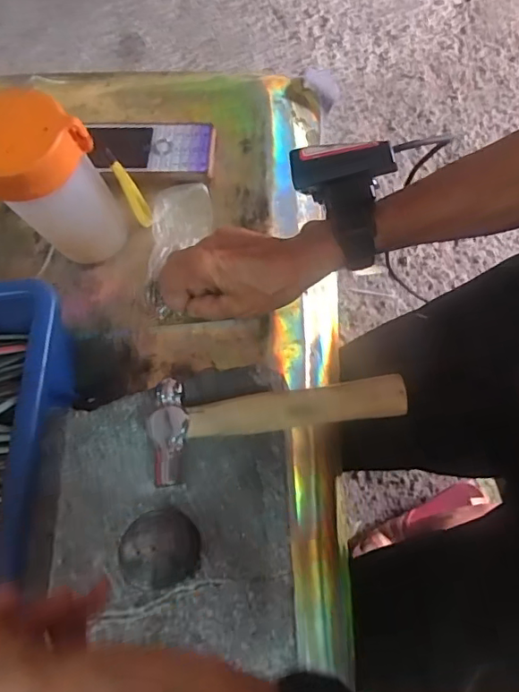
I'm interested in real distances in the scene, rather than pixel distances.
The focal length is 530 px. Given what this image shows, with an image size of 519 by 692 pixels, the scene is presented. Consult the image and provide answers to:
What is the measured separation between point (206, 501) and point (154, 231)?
0.230 m

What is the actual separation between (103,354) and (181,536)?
16.9 cm

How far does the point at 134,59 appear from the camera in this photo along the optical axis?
1.254 metres

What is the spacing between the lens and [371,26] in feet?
3.870

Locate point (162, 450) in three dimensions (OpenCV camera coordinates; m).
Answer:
(-0.052, 0.058, 0.322)

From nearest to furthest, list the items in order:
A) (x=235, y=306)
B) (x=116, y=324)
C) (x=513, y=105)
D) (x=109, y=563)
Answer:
(x=109, y=563)
(x=235, y=306)
(x=116, y=324)
(x=513, y=105)

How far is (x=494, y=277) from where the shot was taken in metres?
0.440

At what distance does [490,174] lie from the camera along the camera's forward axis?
0.312 metres

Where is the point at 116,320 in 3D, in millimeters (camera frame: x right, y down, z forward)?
(-108, -23, 438)

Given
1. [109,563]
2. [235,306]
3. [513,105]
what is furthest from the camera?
[513,105]

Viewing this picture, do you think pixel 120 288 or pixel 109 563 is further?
pixel 120 288

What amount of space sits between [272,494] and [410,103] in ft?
3.452

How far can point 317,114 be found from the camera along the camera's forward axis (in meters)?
0.500

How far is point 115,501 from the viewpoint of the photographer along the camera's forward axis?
1.105 feet

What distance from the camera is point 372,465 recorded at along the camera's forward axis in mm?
468

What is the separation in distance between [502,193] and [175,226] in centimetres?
26.3

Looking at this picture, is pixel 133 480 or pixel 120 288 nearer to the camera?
pixel 133 480

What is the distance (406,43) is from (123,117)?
0.939 m

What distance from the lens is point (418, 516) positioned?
0.800m

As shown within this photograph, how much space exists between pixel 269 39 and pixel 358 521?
1.066m

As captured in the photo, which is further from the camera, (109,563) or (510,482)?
(510,482)

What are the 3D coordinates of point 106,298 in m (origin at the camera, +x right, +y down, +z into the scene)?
(-0.119, -0.040, 0.447)

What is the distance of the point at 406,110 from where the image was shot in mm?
1101
